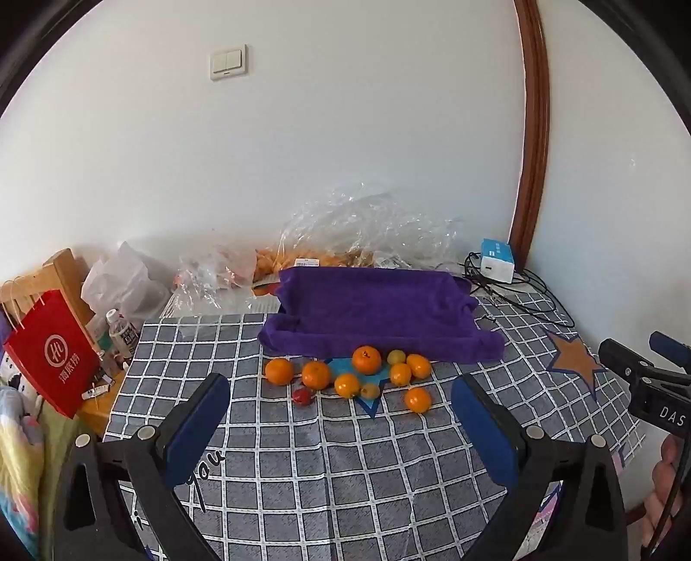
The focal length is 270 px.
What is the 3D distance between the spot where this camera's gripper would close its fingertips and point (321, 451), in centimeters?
19.5

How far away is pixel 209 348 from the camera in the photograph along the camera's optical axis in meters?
0.397

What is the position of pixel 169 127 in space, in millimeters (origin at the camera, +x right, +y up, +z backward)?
(-416, 415, -441)

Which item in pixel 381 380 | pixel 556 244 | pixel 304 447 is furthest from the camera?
pixel 556 244

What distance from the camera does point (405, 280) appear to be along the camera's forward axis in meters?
0.534

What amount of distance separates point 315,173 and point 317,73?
0.252 meters

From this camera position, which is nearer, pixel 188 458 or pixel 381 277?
pixel 188 458

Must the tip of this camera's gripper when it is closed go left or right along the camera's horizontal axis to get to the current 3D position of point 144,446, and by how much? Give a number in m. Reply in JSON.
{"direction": "left", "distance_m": 0.059}

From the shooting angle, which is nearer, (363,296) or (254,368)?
(254,368)

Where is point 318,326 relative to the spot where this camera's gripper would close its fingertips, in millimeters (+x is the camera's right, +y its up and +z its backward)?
(-37, -10, -310)

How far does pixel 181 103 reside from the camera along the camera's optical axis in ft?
1.358

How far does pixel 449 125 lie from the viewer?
1.691 feet

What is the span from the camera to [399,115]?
50.1cm

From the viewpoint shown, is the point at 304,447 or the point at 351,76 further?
the point at 351,76

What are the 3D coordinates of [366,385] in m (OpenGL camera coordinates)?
(0.033, -0.111, -0.330)

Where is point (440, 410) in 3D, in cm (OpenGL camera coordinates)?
(13.1, -14.7, -31.3)

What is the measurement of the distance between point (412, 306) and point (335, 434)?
0.933 feet

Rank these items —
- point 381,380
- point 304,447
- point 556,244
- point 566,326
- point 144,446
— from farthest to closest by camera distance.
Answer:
point 556,244 > point 566,326 > point 381,380 > point 304,447 > point 144,446

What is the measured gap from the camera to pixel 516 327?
0.433 m

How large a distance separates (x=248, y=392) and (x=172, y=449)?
295mm

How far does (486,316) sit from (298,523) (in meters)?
0.458

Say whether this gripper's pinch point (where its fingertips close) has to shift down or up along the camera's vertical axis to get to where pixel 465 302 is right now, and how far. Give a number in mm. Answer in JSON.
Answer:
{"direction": "up", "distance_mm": 30}

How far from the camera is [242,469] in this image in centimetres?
24.2

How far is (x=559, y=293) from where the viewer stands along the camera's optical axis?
0.546 meters

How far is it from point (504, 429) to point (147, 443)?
0.364 feet

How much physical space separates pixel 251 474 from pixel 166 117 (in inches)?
29.04

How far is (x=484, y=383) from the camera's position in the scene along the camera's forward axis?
34.1 centimetres
